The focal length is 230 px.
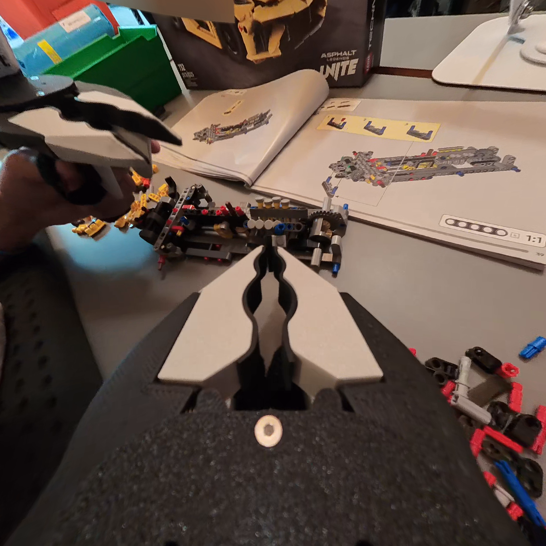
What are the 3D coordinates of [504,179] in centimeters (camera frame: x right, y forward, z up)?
(19.7, 19.5, 8.0)

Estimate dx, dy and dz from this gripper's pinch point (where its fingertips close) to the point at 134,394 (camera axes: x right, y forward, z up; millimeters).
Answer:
(-36, -92, -47)

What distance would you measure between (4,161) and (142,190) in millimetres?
145

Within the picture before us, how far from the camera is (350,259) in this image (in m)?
0.198

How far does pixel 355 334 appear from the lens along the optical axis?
0.077m

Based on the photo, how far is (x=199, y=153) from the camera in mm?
348

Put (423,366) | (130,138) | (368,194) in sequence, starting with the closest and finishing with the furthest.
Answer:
(423,366) → (130,138) → (368,194)

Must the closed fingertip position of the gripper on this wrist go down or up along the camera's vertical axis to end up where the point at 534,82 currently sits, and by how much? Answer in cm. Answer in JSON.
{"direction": "up", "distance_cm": 18.3}

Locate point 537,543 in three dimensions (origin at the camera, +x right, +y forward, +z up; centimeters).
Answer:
(11.5, 9.9, -11.7)

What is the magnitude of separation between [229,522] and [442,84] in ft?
1.398

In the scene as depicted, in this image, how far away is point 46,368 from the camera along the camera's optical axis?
0.197m

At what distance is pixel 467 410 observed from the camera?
0.406 ft

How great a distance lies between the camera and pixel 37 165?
173mm

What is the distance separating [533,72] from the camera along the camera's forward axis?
24.8cm

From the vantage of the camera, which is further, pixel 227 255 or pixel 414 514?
pixel 227 255

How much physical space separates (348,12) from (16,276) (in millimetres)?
508

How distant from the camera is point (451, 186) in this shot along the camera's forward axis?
0.671ft

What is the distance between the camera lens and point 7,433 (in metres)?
0.175

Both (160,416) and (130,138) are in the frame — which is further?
(130,138)

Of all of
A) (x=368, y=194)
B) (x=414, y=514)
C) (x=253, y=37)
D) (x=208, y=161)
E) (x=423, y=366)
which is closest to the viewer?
(x=414, y=514)

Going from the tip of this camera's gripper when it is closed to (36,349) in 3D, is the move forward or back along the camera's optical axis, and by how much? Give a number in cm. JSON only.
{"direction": "forward", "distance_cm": 5.7}

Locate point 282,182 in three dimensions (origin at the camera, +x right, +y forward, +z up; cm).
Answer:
(1.1, 26.3, 10.4)

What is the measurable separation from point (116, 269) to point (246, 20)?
39.7 cm

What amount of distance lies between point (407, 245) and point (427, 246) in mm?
15

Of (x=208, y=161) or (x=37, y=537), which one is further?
(x=208, y=161)

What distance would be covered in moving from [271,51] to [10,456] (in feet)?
1.766

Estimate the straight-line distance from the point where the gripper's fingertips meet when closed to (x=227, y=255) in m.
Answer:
0.085
